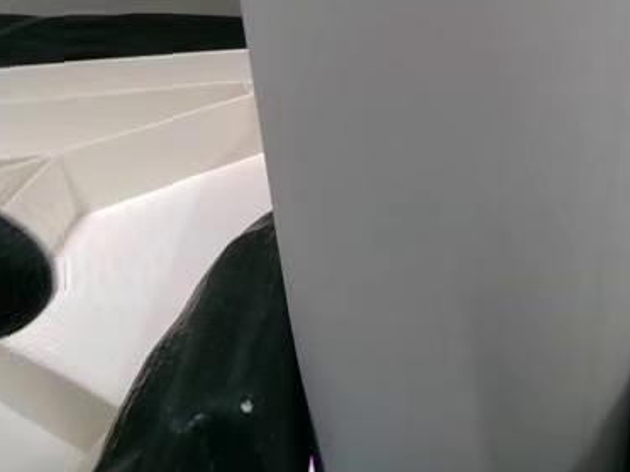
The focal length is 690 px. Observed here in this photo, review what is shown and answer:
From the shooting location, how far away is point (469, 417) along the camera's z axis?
61 mm

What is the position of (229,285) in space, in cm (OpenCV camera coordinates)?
(-0.8, 0.5, 6.9)

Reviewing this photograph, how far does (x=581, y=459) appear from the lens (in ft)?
0.209

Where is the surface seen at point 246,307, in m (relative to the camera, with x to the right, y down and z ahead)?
(-0.006, 0.007, 0.067)

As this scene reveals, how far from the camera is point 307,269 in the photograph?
0.061m

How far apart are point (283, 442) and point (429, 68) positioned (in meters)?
0.036

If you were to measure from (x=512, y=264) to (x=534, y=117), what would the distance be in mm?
12

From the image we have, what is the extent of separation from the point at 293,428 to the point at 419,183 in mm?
27

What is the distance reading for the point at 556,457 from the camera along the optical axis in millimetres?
63

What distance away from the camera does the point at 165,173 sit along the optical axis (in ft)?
1.130

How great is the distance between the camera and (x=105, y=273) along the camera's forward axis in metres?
0.281

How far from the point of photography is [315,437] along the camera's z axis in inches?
2.77

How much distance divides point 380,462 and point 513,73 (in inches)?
1.54

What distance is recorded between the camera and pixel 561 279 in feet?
0.180

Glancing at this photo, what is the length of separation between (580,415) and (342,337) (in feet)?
0.074

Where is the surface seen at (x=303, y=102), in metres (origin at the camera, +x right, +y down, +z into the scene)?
(-0.001, -0.011, 0.055)

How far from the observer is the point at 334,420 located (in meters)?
0.067

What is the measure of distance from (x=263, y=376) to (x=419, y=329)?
0.014 m
